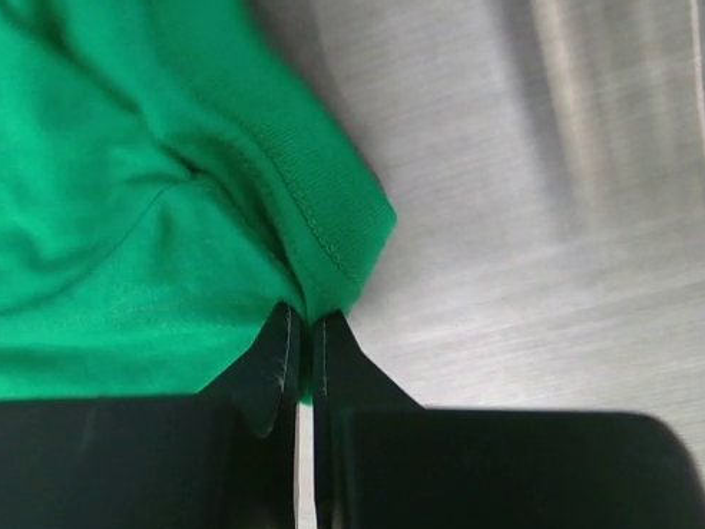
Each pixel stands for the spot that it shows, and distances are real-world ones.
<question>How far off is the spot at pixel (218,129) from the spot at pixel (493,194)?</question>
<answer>65 mm</answer>
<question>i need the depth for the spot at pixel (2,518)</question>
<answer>30 mm</answer>
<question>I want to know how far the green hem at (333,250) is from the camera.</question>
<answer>140 mm</answer>
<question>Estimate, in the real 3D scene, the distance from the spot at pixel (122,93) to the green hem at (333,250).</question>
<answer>61 mm</answer>
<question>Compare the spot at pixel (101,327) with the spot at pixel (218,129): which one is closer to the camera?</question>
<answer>the spot at pixel (218,129)</answer>
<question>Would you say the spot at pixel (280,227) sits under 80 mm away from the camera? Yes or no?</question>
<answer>no</answer>
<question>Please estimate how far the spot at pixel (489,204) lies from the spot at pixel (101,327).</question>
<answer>111 mm</answer>
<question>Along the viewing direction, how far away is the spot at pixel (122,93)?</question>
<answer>124 mm</answer>
